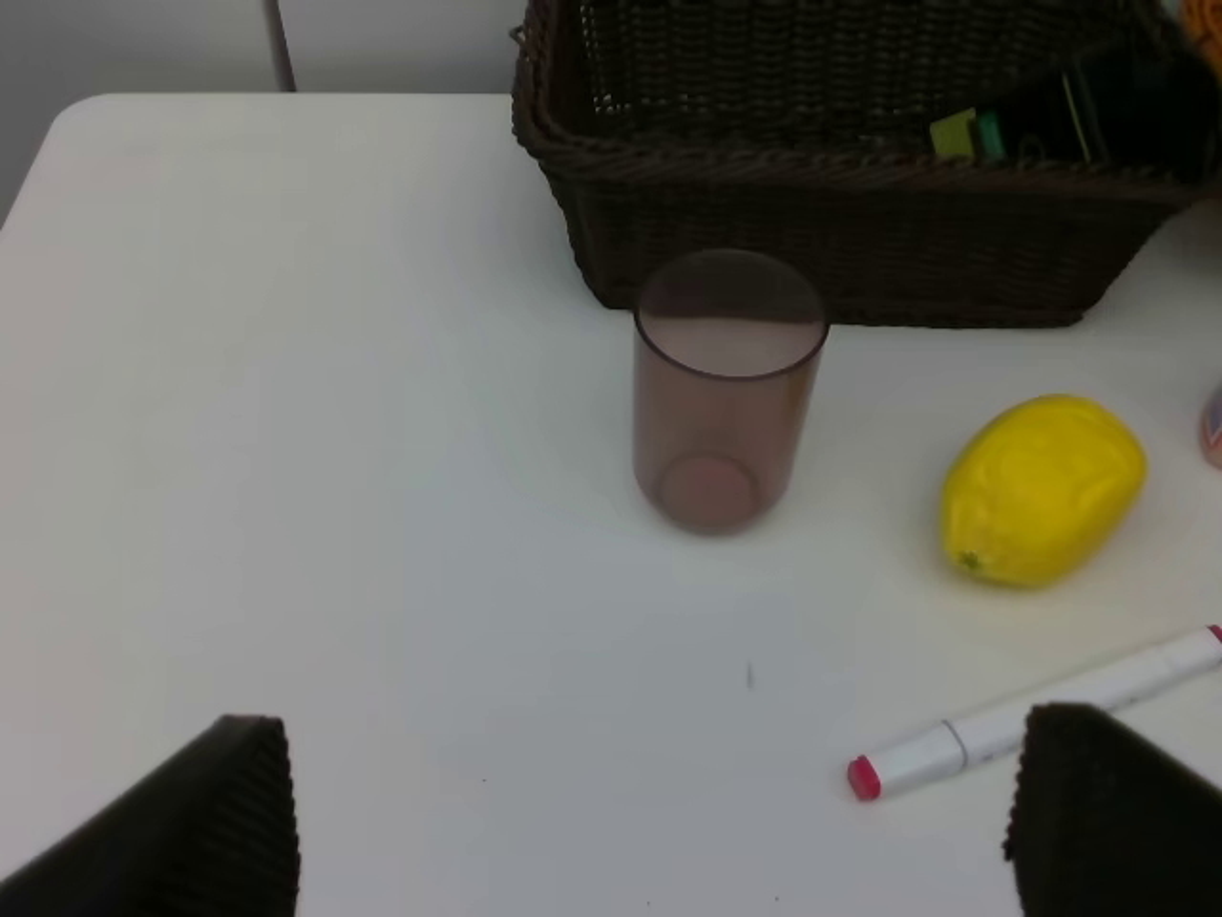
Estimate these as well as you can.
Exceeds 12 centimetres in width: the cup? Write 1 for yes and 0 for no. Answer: 0
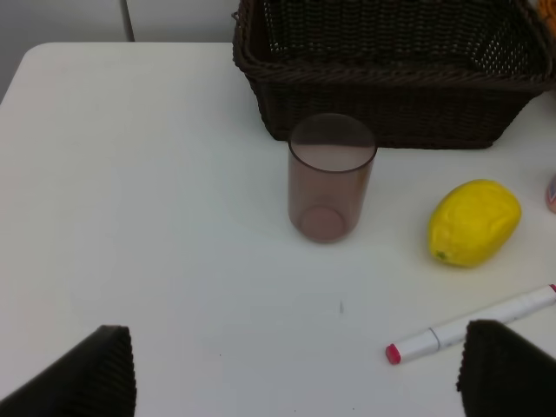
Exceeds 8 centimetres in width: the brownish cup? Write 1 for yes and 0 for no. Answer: 0
